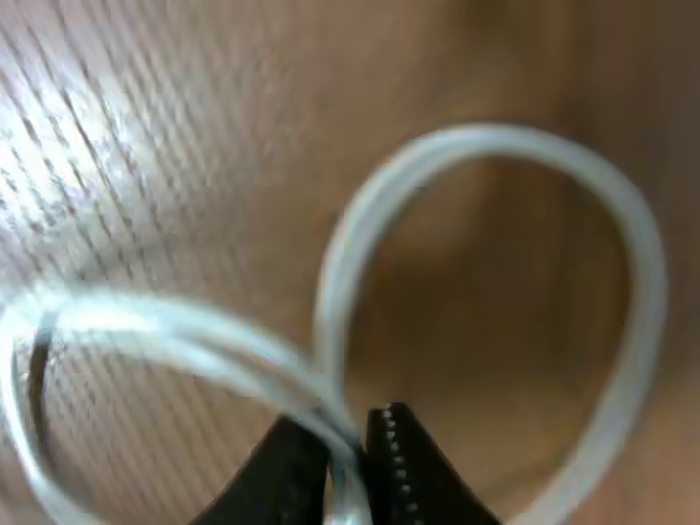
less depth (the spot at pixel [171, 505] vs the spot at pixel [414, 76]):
the spot at pixel [414, 76]
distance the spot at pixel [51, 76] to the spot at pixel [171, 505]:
103 millimetres
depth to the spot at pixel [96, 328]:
103 millimetres
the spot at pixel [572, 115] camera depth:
100 millimetres
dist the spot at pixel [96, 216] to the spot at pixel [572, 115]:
101 millimetres
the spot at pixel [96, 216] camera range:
96 millimetres
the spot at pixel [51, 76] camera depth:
87 millimetres
